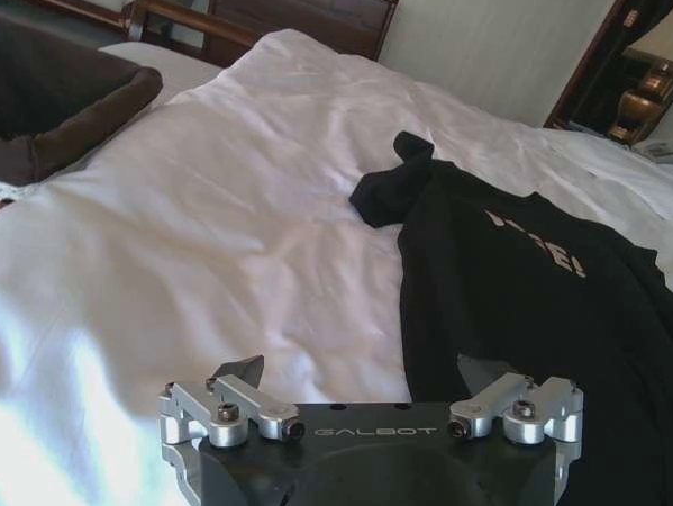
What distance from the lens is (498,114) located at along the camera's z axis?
359.5cm

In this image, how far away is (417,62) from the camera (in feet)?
11.166

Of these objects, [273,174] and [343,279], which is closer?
[343,279]

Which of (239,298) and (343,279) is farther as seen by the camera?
(343,279)

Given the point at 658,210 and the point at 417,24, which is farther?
the point at 417,24

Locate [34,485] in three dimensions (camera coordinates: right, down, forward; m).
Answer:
(-0.128, 0.098, 0.184)

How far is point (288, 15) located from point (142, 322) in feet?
9.878

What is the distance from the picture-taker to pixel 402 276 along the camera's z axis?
0.443 metres

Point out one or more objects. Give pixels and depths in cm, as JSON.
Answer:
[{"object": "shirt", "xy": [516, 280], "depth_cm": 47.1}]

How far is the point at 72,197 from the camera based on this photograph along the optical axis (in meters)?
0.314

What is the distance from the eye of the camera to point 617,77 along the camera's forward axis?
10.758 ft

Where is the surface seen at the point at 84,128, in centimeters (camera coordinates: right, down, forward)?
(-22.0, -10.9, 38.9)

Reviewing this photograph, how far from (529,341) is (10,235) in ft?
1.306

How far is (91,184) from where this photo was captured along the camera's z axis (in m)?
0.337

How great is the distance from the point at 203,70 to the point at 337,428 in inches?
61.14

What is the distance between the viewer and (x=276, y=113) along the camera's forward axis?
2.280ft

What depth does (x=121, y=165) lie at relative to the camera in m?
0.374

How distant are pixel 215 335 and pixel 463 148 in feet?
2.679
